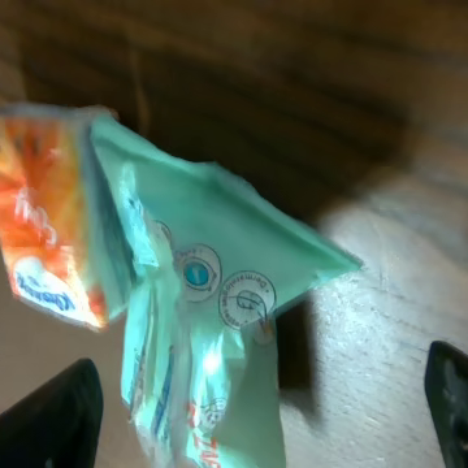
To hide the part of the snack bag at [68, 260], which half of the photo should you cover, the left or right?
left
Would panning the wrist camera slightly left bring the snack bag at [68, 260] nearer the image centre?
yes
